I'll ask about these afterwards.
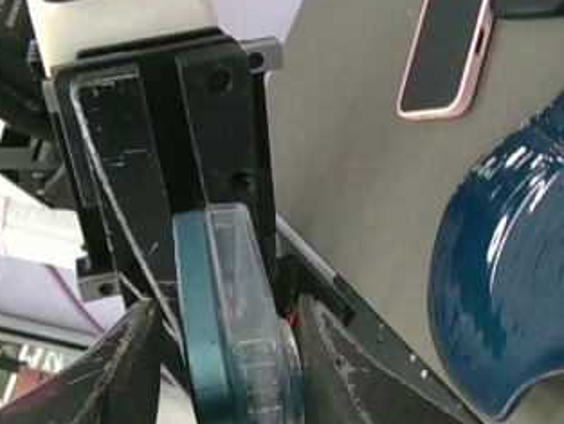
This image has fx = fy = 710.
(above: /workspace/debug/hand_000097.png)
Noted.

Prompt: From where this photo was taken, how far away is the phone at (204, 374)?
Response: 0.137 m.

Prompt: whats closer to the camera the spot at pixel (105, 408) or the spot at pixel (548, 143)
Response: The spot at pixel (105, 408).

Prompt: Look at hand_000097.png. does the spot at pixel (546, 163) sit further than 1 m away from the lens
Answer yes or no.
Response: No

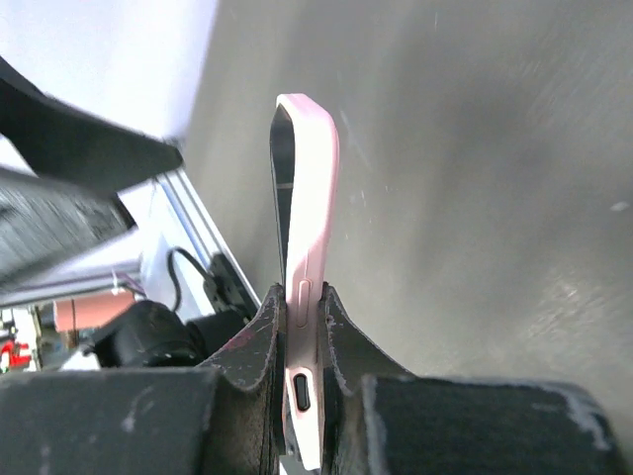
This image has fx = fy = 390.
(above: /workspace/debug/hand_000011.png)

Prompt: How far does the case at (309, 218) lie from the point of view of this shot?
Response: Close to 0.109 m.

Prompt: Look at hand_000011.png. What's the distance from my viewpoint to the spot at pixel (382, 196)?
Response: About 0.275 m.

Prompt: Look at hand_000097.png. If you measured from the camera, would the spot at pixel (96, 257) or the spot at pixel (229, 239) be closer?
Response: That would be the spot at pixel (229, 239).

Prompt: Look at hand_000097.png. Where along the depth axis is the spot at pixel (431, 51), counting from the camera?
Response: It's roughly 0.545 m from the lens.

